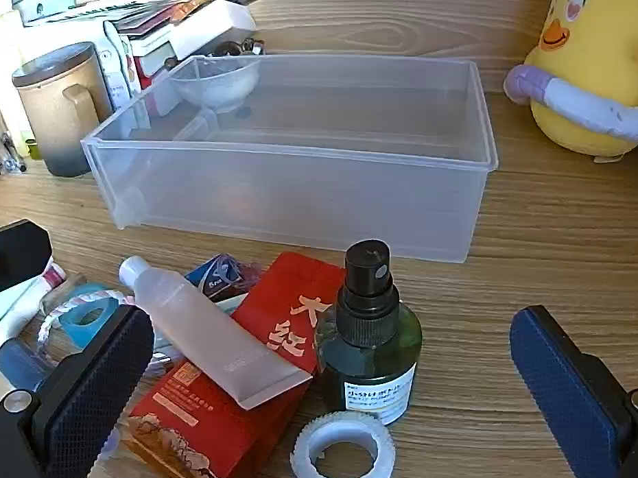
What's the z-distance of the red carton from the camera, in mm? Approx. 145 mm.
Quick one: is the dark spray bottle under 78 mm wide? Yes.
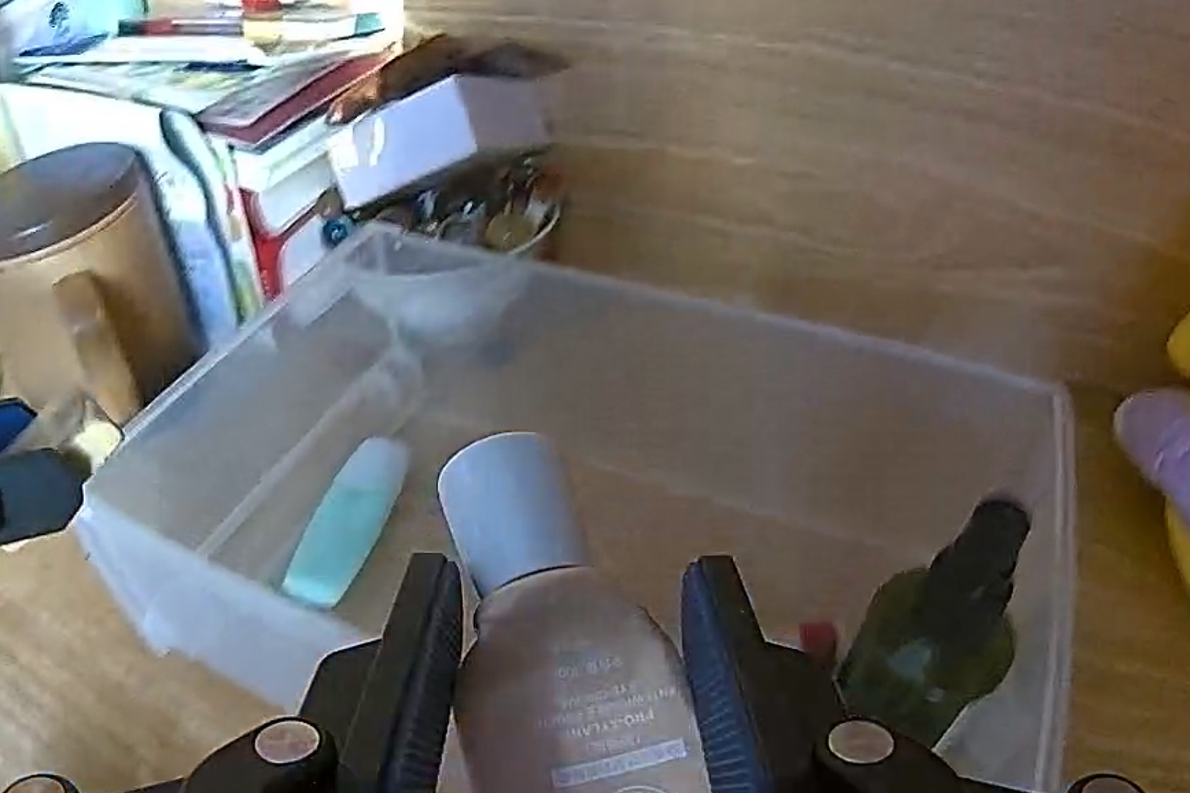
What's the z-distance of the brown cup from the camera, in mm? Approx. 276 mm.
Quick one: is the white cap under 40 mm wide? Yes.
